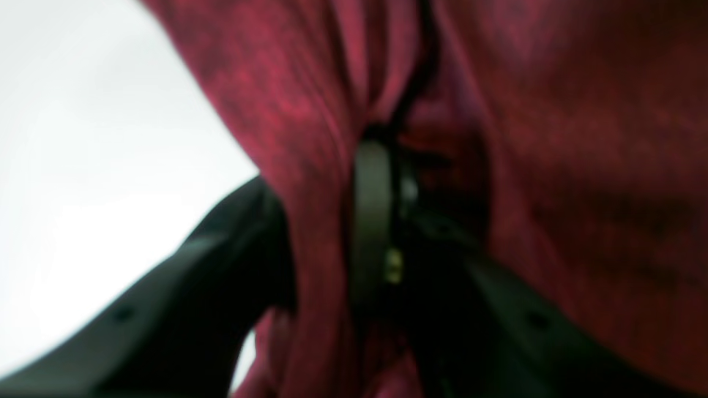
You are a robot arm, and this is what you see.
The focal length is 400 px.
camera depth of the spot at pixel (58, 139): 13.4 centimetres
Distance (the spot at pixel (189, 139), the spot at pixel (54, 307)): 8.3 centimetres
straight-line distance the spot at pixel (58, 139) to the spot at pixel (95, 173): 1.8 centimetres
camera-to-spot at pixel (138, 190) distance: 13.6 centimetres
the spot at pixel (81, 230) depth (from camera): 13.8 centimetres
